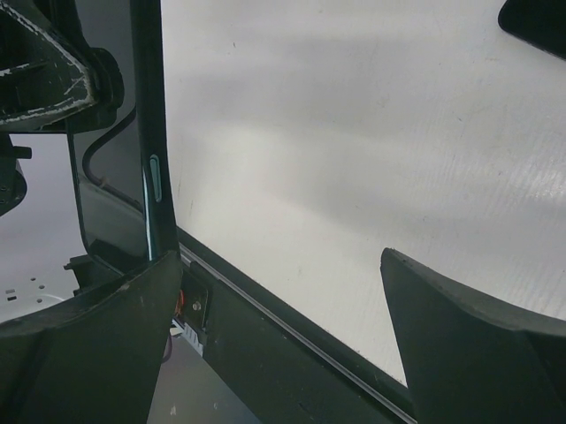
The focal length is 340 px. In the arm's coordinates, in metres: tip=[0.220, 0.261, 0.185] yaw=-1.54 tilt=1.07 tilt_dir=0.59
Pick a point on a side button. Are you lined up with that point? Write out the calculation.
Side button: at (156, 178)
Where the gripper would land, going straight down: (435, 229)
Gap right in the picture ~ -0.039 m
Gap up in the picture ~ 0.033 m
Picture right, in the arm's axes = (cos(yaw), sin(yaw)) = (cos(-1.54), sin(-1.54)) = (0.031, -1.000)
Picture up, in the arm's axes = (-sin(yaw), cos(yaw)) = (1.000, 0.031)
Move = gap right * picture right + gap up * picture up = -0.039 * (0.031, -1.000) + 0.033 * (1.000, 0.031) = (0.032, 0.040) m
Goal = tip + move = (0.220, 0.261) + (0.032, 0.040) = (0.252, 0.301) m
Distance to move = sqrt(0.032**2 + 0.040**2) = 0.051 m
Lined up (within 0.02 m)? 0.051 >= 0.02, so no
